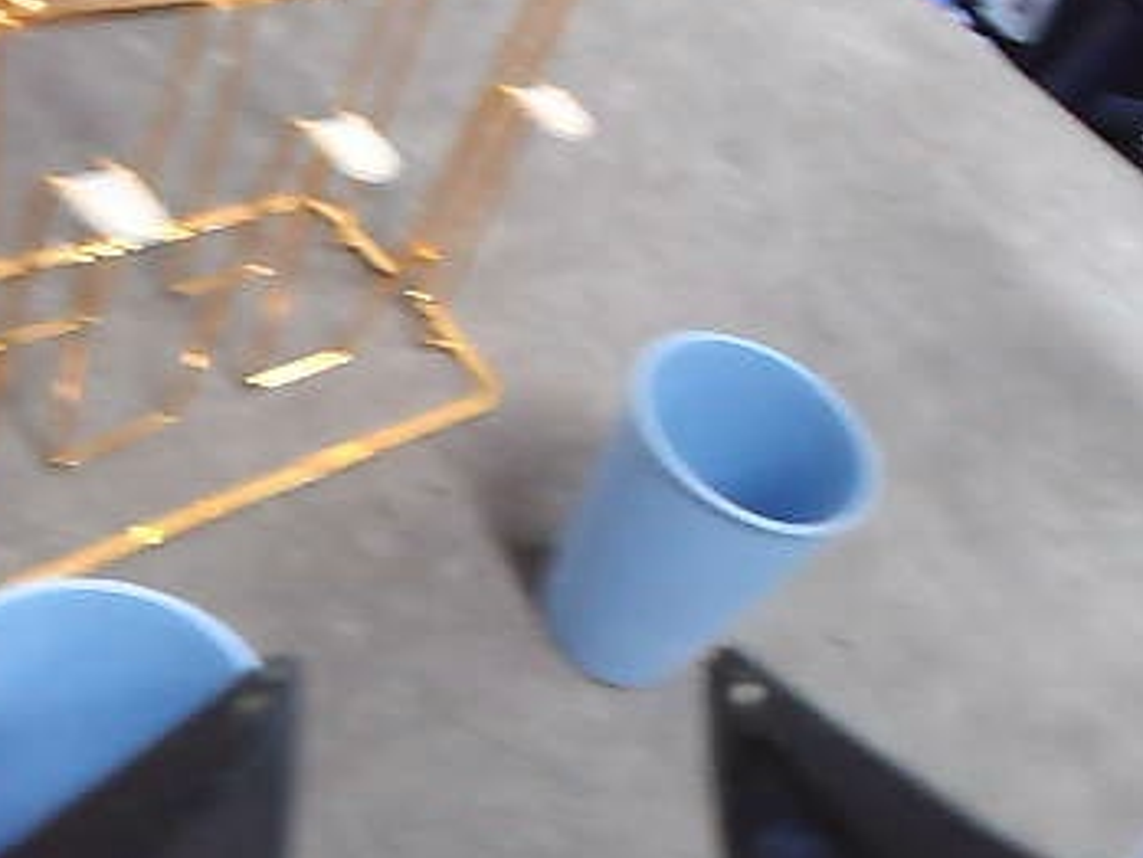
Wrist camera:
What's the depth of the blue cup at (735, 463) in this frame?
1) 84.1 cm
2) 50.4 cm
2) 50.4 cm
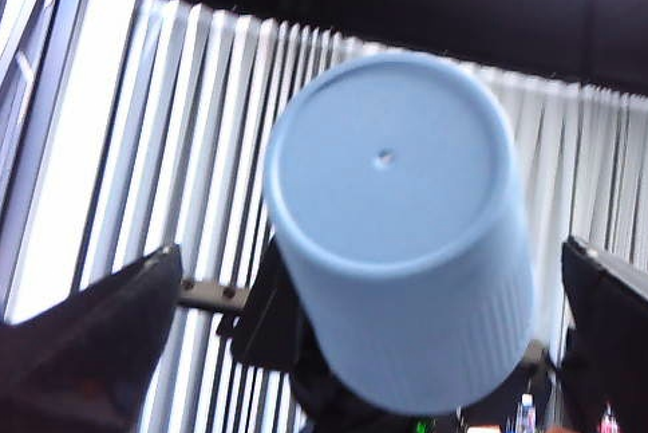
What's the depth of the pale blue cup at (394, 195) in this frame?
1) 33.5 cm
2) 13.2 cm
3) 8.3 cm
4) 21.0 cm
2) 13.2 cm
